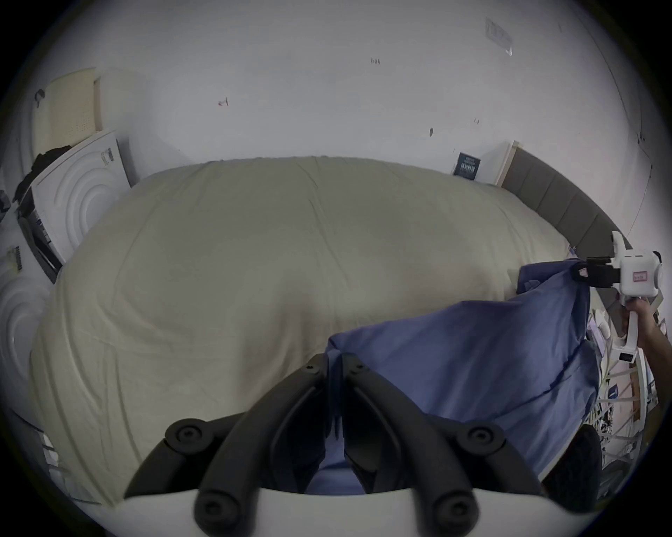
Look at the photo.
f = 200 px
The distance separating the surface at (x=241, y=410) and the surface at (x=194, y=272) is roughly 229 millimeters.
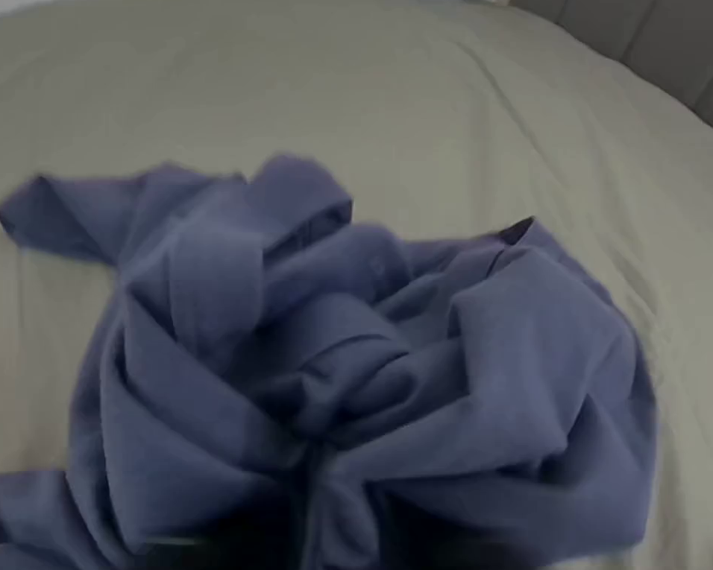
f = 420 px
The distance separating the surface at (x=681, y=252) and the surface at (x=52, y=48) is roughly 523 millimeters.
